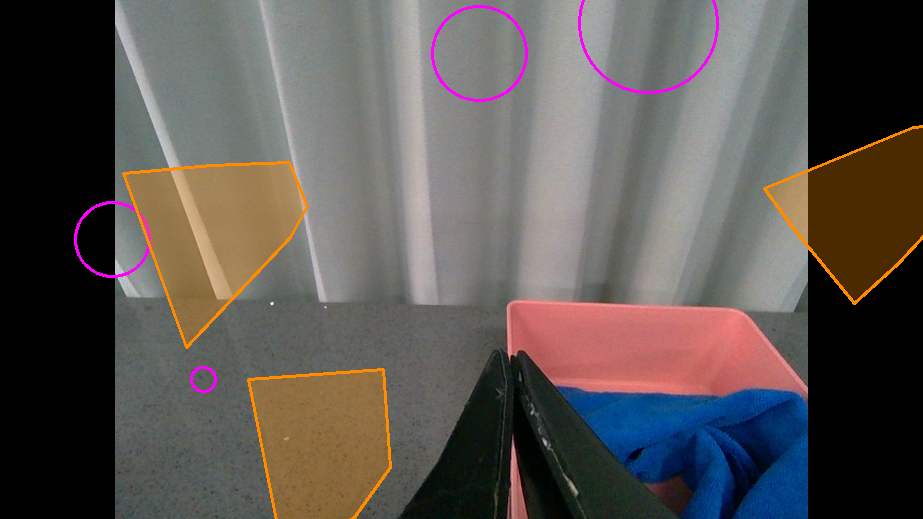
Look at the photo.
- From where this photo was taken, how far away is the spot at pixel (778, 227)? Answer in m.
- 0.548 meters
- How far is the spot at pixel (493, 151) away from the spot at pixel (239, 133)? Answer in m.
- 0.324 meters
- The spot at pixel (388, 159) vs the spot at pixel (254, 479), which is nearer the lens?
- The spot at pixel (254, 479)
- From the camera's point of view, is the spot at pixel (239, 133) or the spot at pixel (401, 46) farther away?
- The spot at pixel (239, 133)
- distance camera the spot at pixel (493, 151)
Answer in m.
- 0.538 meters
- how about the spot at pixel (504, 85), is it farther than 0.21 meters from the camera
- Yes
